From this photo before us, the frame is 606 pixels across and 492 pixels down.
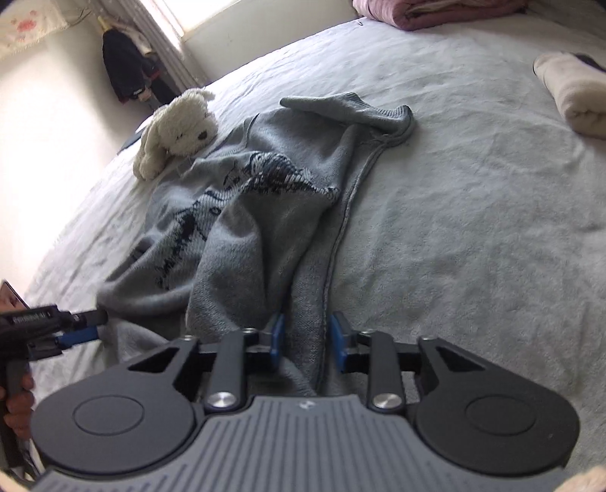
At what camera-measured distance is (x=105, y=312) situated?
0.765ft

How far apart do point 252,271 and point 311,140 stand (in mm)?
194

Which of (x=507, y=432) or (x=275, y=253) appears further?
(x=275, y=253)

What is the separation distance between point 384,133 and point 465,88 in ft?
0.47

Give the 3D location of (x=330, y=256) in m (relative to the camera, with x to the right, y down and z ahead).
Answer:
(0.017, 0.003, 0.189)

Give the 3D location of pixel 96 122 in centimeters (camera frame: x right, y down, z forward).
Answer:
(-165.2, -102.8, 160.1)

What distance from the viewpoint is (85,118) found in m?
1.50

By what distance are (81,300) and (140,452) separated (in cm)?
46.9

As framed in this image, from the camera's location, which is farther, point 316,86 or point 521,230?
point 316,86

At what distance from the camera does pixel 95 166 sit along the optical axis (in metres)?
1.62

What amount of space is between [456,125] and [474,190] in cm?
9.8

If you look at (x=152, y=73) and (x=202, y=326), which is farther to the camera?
(x=152, y=73)

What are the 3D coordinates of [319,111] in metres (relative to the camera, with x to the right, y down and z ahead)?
(0.015, -0.151, 0.278)

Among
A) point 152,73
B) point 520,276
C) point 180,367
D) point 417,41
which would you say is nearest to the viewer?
point 180,367

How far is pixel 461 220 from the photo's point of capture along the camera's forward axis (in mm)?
163

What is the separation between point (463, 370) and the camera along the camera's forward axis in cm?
6.7

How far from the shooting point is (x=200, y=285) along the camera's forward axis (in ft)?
0.48

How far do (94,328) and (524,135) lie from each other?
463 millimetres

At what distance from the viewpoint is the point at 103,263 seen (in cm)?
39.2

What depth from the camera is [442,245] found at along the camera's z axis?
16.0cm

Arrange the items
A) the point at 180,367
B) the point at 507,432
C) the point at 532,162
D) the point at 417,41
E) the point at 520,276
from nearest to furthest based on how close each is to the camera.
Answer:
1. the point at 507,432
2. the point at 180,367
3. the point at 520,276
4. the point at 532,162
5. the point at 417,41

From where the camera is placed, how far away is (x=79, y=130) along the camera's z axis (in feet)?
4.79

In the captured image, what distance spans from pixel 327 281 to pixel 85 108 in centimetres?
245.6
